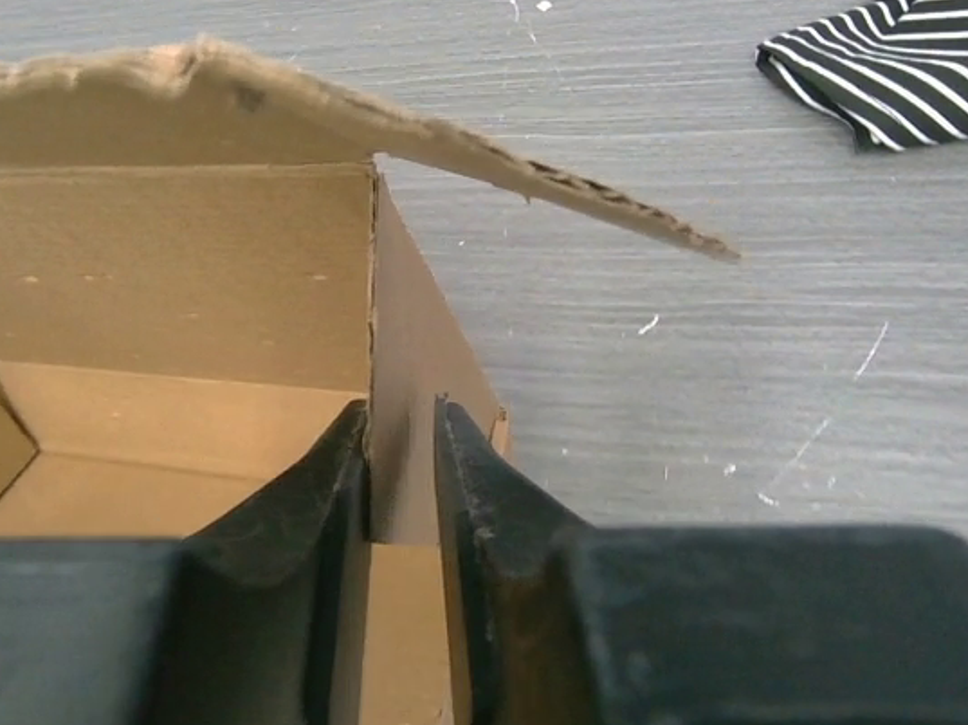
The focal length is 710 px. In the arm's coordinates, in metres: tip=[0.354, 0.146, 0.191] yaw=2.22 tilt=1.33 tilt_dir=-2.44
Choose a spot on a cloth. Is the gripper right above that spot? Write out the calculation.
Cloth: at (902, 65)
Where the gripper would land: (492, 545)
Gap right in the picture ≈ 0.205 m
Gap up in the picture ≈ 0.205 m
Picture right, in the arm's axes = (cos(yaw), sin(yaw)) = (cos(2.22), sin(2.22)) = (-0.605, 0.797)
Picture up, in the arm's axes = (-sin(yaw), cos(yaw)) = (-0.797, -0.605)
Move = gap right · picture right + gap up · picture up = 0.205 · (-0.605, 0.797) + 0.205 · (-0.797, -0.605) = (-0.287, 0.039) m
Target = tip + move = (0.354, 0.146) + (-0.287, 0.039) = (0.067, 0.185) m
Distance to move = √((-0.287)² + 0.039²) = 0.290 m
Lined up (within 0.02 m)? 0.290 ≥ 0.02, so no
